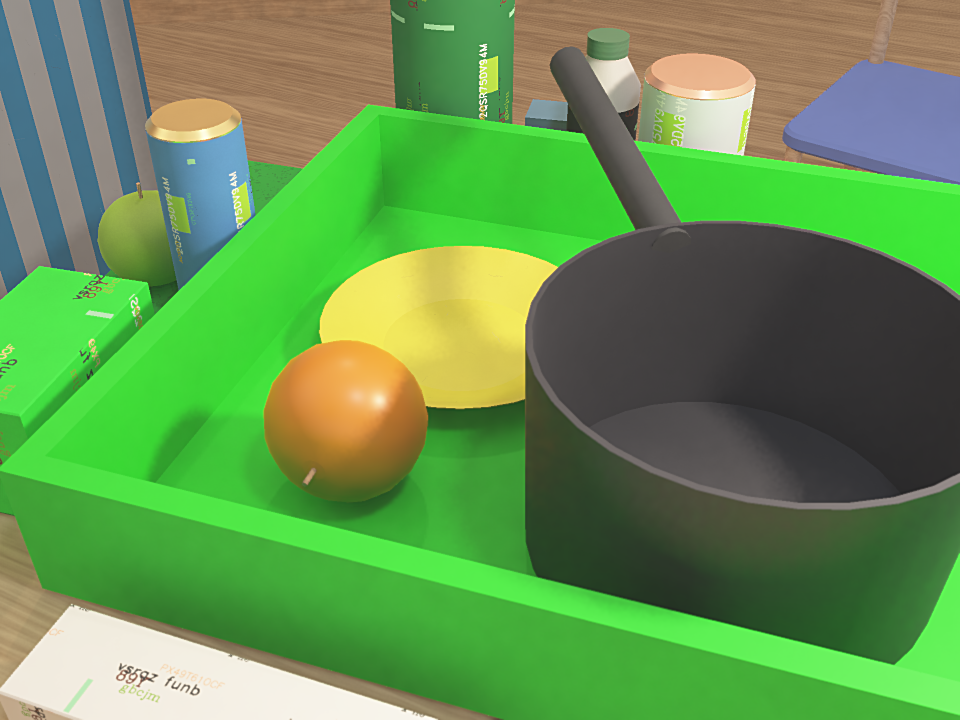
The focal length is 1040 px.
Operator: Could you estimate how far the can located at (200, 179) is from the camera?
Robot: 58.0 cm.
Operator: Let me know the depth of the pot located at (741, 411).
Robot: 56.9 cm.
Operator: What depth would a depth sensor at the camera report for the plate located at (445, 319)?
Robot: 64.6 cm.
